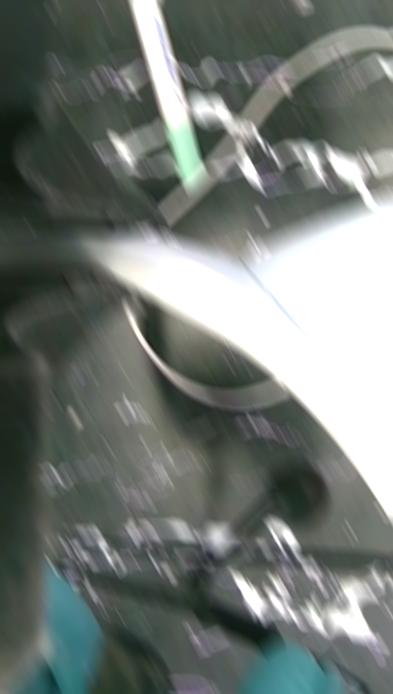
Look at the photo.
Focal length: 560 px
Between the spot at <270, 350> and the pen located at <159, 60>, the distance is 203 millimeters.
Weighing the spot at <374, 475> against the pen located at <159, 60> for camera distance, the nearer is the spot at <374, 475>.
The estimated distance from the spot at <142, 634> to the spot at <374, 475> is 283 millimeters.
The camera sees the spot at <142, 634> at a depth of 338 millimeters.
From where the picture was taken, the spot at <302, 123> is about 242 millimeters away.
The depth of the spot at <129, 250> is 106 millimeters.
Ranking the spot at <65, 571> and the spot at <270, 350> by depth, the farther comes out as the spot at <65, 571>.
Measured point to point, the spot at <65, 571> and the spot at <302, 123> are 280 millimeters apart.
